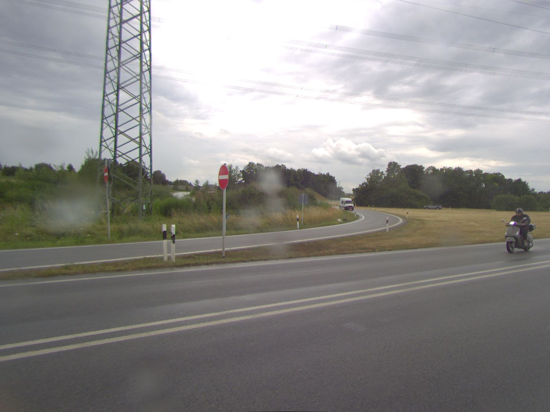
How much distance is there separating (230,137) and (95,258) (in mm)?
5121

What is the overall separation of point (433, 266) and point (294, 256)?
3967mm

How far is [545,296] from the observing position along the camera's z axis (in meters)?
5.83

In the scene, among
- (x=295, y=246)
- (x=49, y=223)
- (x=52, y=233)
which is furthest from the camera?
(x=49, y=223)

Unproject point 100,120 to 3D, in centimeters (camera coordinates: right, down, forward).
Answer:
(-1185, -558, 2352)

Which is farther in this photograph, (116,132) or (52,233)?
(116,132)

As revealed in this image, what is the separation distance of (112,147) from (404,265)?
943 inches

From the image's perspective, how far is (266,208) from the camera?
3553cm

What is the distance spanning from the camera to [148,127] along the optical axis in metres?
26.4

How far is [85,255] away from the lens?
399 inches

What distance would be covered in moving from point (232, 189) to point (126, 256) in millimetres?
24950

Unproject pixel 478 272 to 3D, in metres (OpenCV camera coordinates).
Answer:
(4.92, 1.55, 7.99)

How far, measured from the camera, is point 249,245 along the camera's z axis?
42.6 ft

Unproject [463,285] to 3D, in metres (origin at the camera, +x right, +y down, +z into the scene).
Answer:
(3.86, 1.57, 6.77)

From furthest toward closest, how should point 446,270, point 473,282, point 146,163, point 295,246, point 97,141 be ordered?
point 146,163
point 97,141
point 295,246
point 446,270
point 473,282

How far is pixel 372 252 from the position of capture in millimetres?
11288

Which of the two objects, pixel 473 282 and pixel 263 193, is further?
pixel 263 193

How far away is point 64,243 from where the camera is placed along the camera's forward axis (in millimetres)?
14314

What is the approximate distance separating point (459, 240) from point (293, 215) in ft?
60.8

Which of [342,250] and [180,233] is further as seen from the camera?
[180,233]

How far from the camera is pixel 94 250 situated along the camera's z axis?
38.2ft

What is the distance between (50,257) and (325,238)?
10.9m

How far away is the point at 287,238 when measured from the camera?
1619 cm
